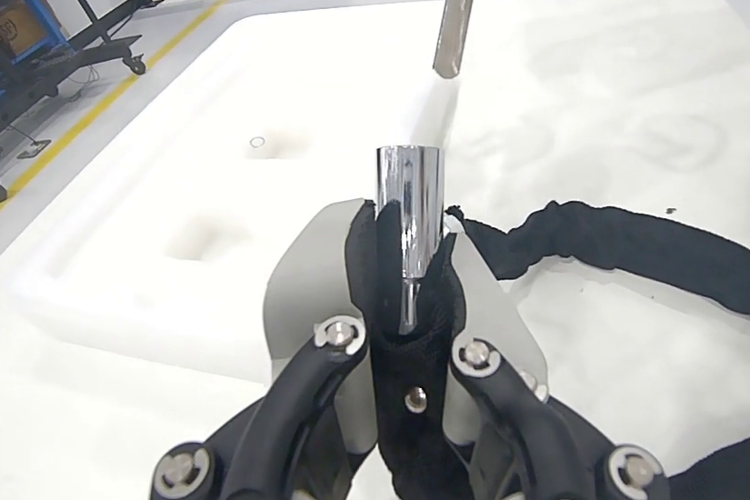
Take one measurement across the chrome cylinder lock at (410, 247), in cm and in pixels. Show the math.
True size ≈ 4.9 cm
Edge pixels: (409, 145), (412, 327)
Apparent size = √((412 − 409)² + (327 − 145)²) = 182 px
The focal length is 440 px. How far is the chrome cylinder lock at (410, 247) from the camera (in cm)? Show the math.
Depth = focal length × true size / apparent size = 440 × 4.9 / 182 = 11.8 cm
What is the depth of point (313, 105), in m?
0.332
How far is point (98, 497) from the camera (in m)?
0.186
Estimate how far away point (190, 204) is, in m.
0.272
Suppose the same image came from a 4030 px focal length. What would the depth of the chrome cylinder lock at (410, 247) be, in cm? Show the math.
Depth = focal length × true size / apparent size = 4030 × 4.9 / 182 = 108.5 cm
